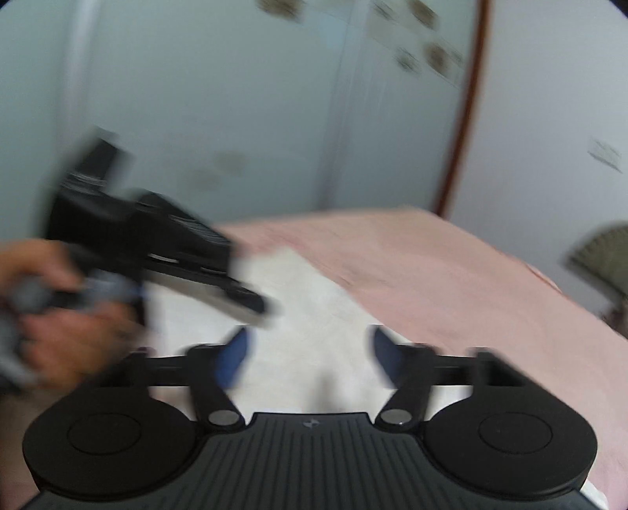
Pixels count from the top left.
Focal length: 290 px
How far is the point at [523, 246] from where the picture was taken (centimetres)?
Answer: Looks like 116.7 centimetres.
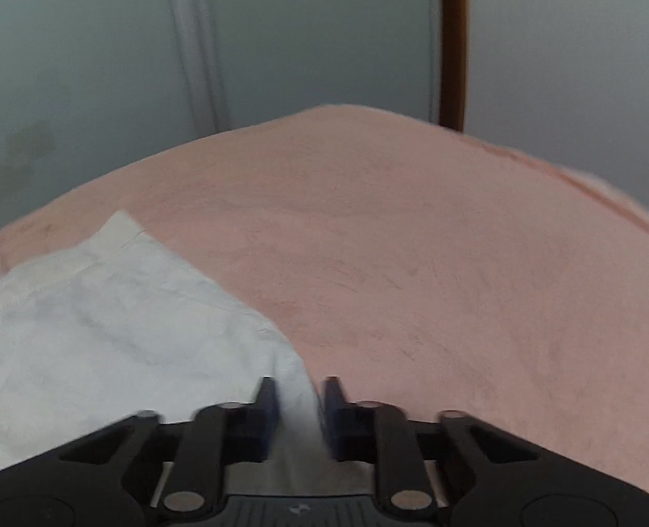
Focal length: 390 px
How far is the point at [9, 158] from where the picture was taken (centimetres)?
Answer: Looks like 51.7 centimetres.
